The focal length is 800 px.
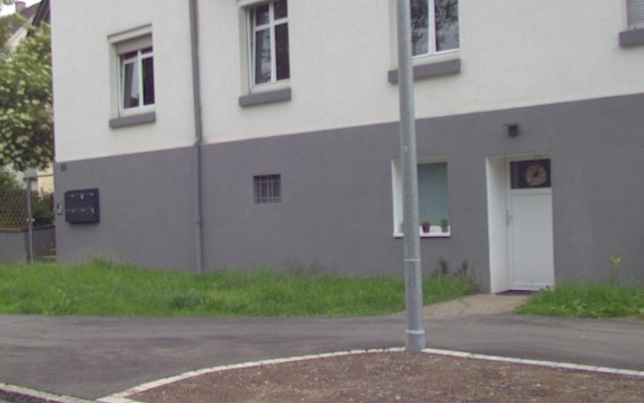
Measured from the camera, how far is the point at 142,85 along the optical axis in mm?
16662

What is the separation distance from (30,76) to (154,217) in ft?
23.2

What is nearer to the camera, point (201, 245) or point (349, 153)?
point (349, 153)

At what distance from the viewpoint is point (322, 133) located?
13419 mm

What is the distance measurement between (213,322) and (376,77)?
17.5 feet

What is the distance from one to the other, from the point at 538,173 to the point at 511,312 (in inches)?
126

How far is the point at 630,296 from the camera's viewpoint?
9.59 meters

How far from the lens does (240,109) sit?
14.6 meters

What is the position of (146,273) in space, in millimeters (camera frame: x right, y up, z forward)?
(-3218, -1296, 14372)

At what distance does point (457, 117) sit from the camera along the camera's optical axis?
39.3ft

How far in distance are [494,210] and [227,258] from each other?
17.2 feet

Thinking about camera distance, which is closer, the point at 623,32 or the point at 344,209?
the point at 623,32

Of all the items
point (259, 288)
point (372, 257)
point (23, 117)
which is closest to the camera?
point (259, 288)

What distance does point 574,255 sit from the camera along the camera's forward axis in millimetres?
11011

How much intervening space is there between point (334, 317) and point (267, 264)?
4685 millimetres

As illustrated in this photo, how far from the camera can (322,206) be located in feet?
44.2

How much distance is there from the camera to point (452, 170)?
39.5 feet

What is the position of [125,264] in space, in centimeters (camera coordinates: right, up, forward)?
(-395, -124, 1575)

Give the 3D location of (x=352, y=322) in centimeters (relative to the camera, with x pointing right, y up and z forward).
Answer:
(33, -129, 882)

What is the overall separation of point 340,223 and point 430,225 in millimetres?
1527

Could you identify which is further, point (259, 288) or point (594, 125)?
point (259, 288)

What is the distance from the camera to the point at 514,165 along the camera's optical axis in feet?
40.3

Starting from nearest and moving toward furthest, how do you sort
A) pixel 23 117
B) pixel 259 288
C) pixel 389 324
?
pixel 389 324
pixel 259 288
pixel 23 117
